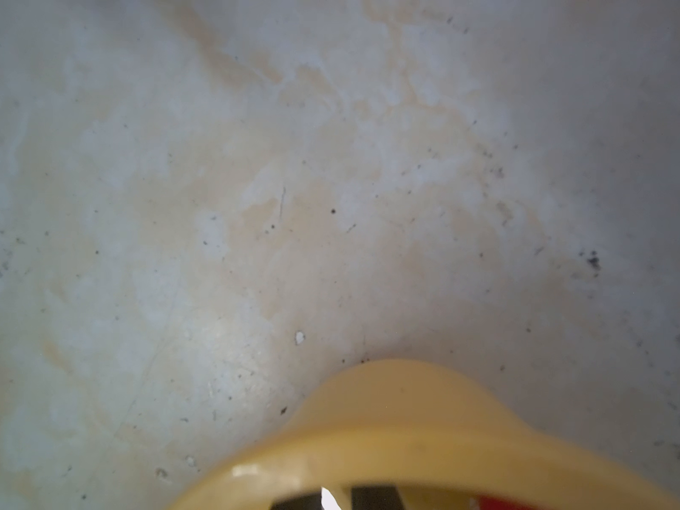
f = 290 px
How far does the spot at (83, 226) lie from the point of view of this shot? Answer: approximately 116 mm
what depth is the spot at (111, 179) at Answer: approximately 114 mm
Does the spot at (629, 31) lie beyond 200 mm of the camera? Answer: no
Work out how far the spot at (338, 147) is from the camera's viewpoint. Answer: approximately 99 mm
